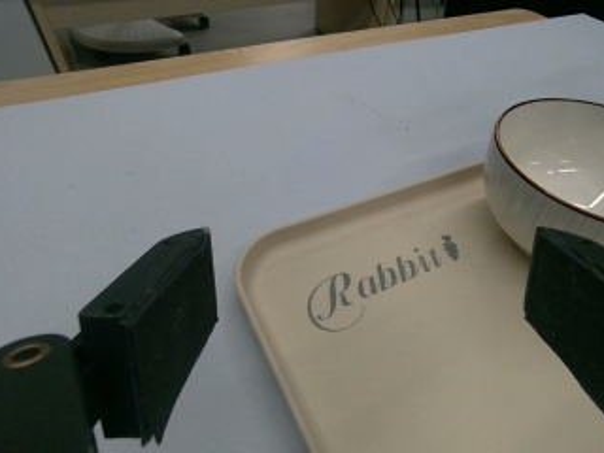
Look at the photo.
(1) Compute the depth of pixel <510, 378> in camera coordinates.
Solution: 7.3 inches
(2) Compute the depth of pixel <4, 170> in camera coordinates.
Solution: 11.5 inches
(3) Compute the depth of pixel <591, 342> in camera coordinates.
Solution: 2.9 inches
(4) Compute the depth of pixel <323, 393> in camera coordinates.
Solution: 7.2 inches
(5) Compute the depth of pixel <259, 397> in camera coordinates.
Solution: 7.1 inches
